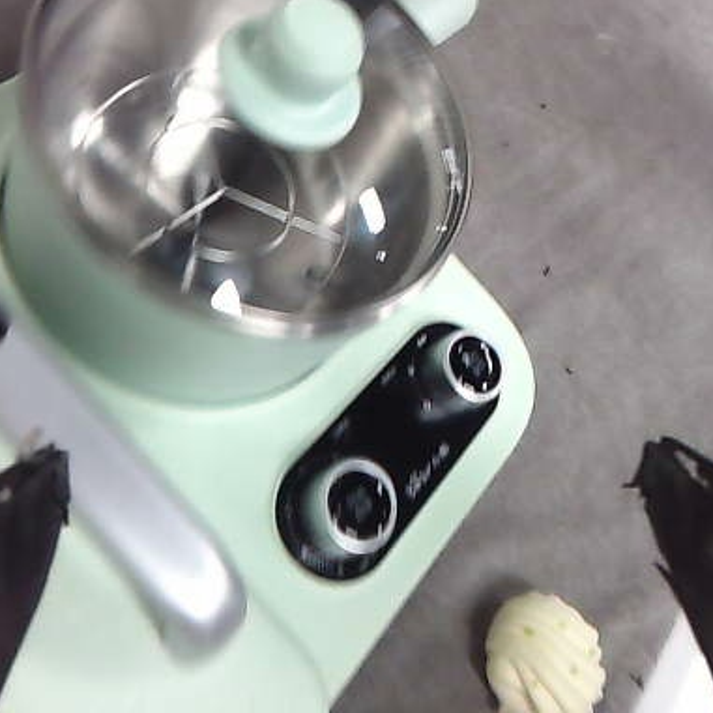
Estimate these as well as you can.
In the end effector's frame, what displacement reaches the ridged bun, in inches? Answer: right: 3.3 / down: 8.8 / forward: 7.5
